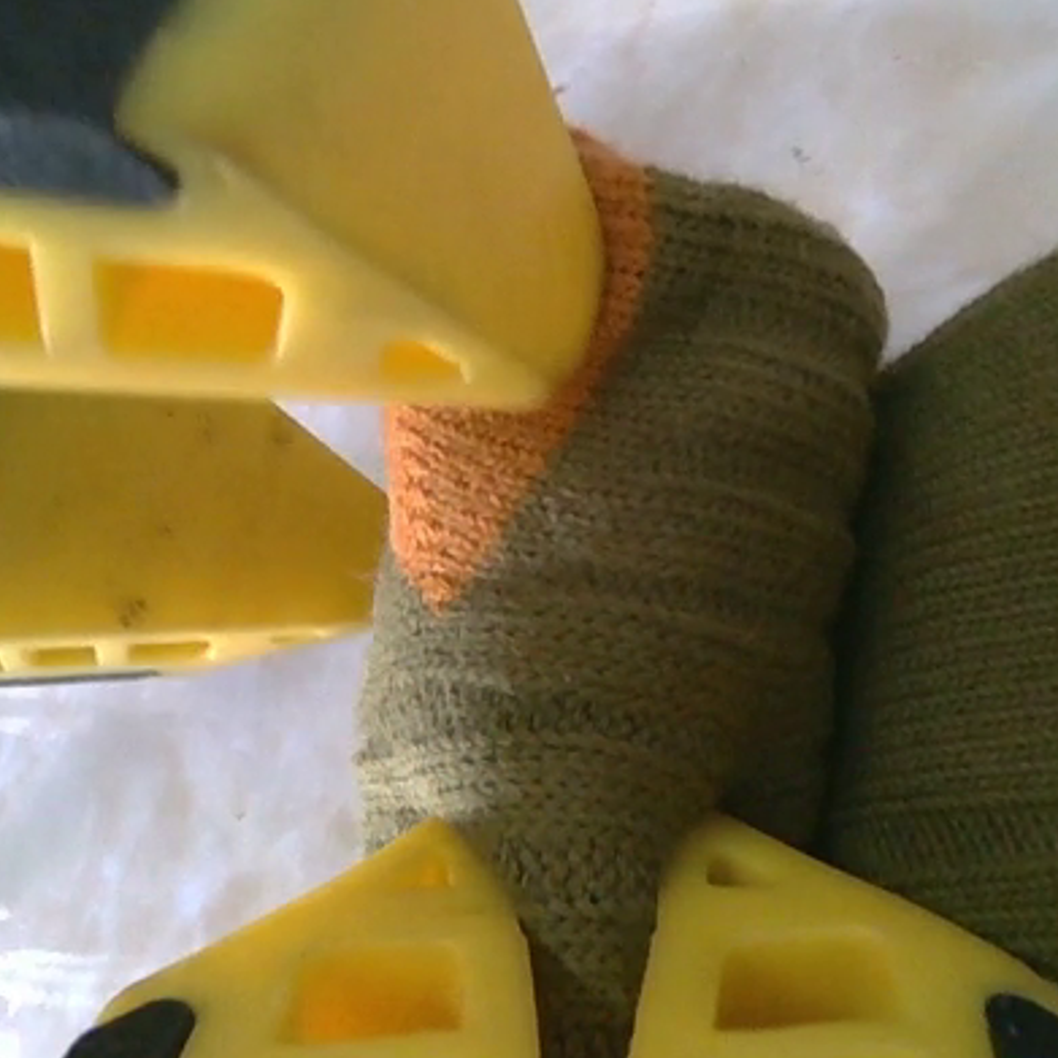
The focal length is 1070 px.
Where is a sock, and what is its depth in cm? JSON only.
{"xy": [610, 580], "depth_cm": 7.8}
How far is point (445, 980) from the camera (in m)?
0.07
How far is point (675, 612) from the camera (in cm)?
7.8
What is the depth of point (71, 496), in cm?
12.6
